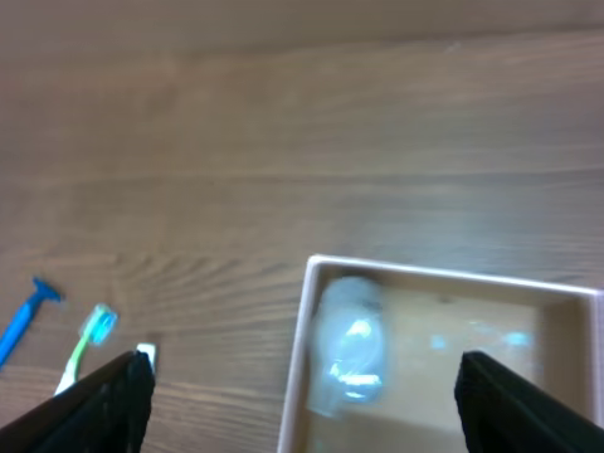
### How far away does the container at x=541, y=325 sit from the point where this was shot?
around 13.5 in

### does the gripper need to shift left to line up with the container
nope

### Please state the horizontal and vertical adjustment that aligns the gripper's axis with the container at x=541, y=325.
8.0 in to the right; 5.8 in down

